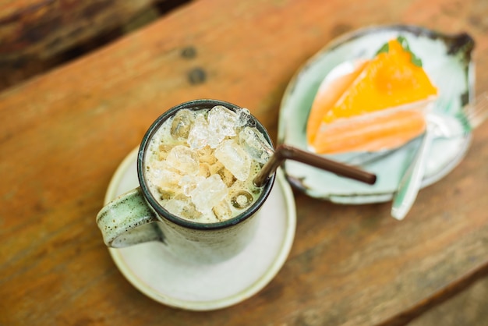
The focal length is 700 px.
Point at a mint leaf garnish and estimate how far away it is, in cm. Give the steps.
Position in the image: (404, 47)
Opposite edges: (384, 44), (421, 60)
Span in the image = √((421 - 384)² + (60 - 44)²) = 40 px
Actual span ≈ 3.3 cm
Depth = focal length · actual span / span in the image = 700 · 3.3 / 40 = 57.8 cm
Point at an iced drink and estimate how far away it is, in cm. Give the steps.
Position in the image: (206, 163)
Opposite edges: (152, 193), (261, 133)
Span in the image = √((261 - 152)² + (193 - 133)²) = 124 px
Actual span ≈ 7.9 cm
Depth = focal length · actual span / span in the image = 700 · 7.9 / 124 = 44.6 cm
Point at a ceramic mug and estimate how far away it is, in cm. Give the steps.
Position in the image: (170, 226)
Opposite edges: (97, 220), (263, 203)
Span in the image = √((263 - 97)² + (220 - 203)²) = 167 px
Actual span ≈ 10.6 cm
Depth = focal length · actual span / span in the image = 700 · 10.6 / 167 = 44.4 cm
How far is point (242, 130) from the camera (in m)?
0.455
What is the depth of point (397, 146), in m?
0.591
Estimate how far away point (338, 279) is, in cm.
56.6
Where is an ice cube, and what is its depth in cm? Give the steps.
Position in the image: (234, 159)
Opposite edges: (221, 143), (248, 176)
Span in the image = √((248 - 221)² + (176 - 143)²) = 43 px
Actual span ≈ 2.7 cm
Depth = focal length · actual span / span in the image = 700 · 2.7 / 43 = 44.0 cm
